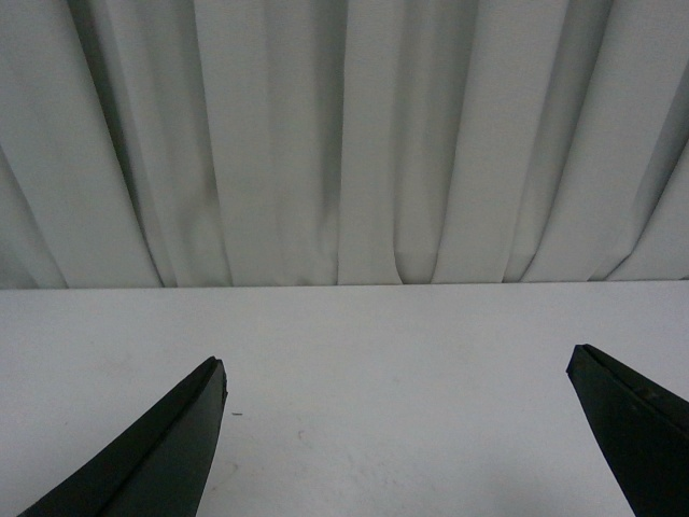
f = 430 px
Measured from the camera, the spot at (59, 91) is 43.5 cm away.
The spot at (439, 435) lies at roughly 39.0 cm from the camera.
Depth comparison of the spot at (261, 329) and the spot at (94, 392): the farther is the spot at (261, 329).
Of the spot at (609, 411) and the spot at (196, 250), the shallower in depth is the spot at (609, 411).
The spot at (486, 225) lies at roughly 53.2 cm from the camera.
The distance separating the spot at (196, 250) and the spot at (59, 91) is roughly 23.1 cm.
